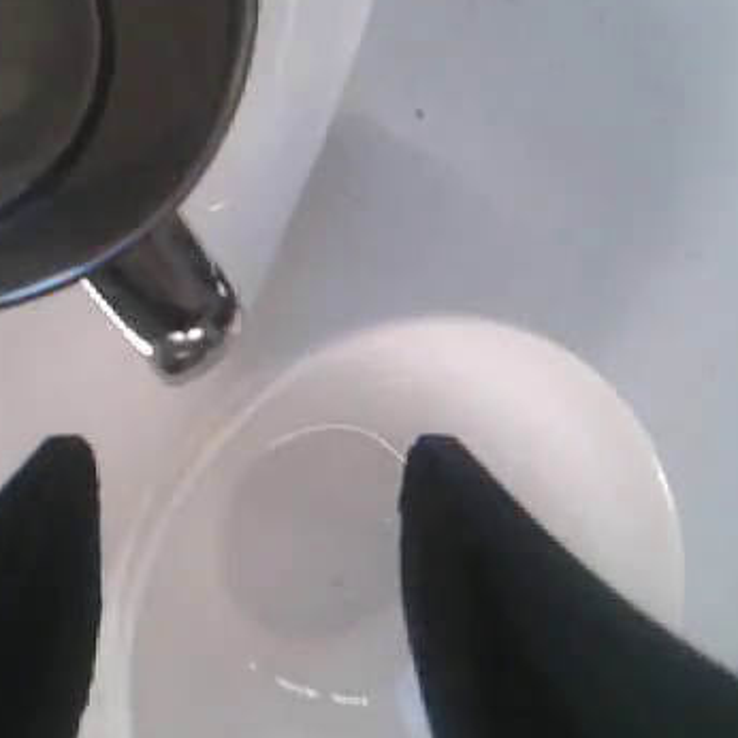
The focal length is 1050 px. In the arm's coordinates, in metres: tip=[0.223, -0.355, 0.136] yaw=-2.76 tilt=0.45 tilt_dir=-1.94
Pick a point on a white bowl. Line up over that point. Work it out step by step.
White bowl: pixel (310, 547)
Where the gripper would land: (89, 365)
Error right in the picture ≈ 0.051 m
Error up in the picture ≈ -0.044 m
Picture right, in the arm's axes = (cos(yaw), sin(yaw)) = (cos(-2.76), sin(-2.76)) = (-0.928, -0.372)
Picture up, in the arm's axes = (-sin(yaw), cos(yaw)) = (0.372, -0.928)
Move = error right × picture right + error up × picture up = 0.051 × (-0.928, -0.372) + (-0.044) × (0.372, -0.928) = (-0.064, 0.022) m
New position = tip + move = (0.223, -0.355) + (-0.064, 0.022) = (0.159, -0.333) m
Length of the move = √((-0.064)² + 0.022²) = 0.068 m
Lined up before the move (within 0.02 m)? 0.068 ≥ 0.02, so no
